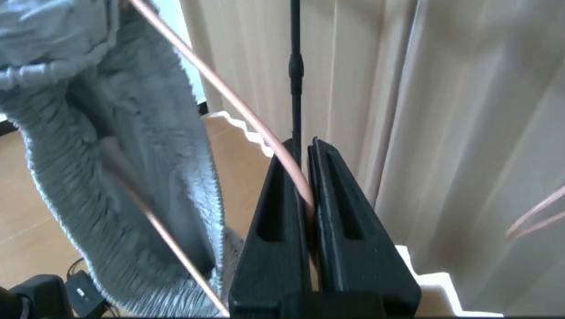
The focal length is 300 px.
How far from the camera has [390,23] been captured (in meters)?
0.660

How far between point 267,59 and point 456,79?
1.973 feet

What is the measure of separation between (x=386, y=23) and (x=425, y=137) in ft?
0.960

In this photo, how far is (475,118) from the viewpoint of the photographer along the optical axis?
0.630 metres

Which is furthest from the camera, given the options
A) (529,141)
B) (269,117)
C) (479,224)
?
(269,117)

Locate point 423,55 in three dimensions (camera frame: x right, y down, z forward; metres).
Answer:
(0.299, -0.221, 0.623)

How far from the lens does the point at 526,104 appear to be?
543 millimetres

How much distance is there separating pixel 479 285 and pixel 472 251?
0.474 feet

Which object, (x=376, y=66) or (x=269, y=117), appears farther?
(x=269, y=117)

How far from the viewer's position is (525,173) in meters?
0.635

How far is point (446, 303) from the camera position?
0.953 metres

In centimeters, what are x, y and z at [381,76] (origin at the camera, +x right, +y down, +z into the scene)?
(25.4, -21.2, 75.3)

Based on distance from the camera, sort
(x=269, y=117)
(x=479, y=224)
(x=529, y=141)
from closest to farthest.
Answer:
(x=529, y=141) < (x=479, y=224) < (x=269, y=117)

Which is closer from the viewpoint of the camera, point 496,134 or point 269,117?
point 496,134

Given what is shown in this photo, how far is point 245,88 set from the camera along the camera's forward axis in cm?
124.9

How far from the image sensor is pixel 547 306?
0.770 meters

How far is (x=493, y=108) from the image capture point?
1.929 feet

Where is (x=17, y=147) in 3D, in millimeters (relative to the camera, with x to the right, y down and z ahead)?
(-1711, -80, 1888)

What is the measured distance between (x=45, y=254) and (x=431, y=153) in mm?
1584

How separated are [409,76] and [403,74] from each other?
0.96 inches

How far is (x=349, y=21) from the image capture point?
719mm

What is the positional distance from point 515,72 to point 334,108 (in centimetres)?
46.9

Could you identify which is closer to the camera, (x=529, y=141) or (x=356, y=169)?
(x=529, y=141)
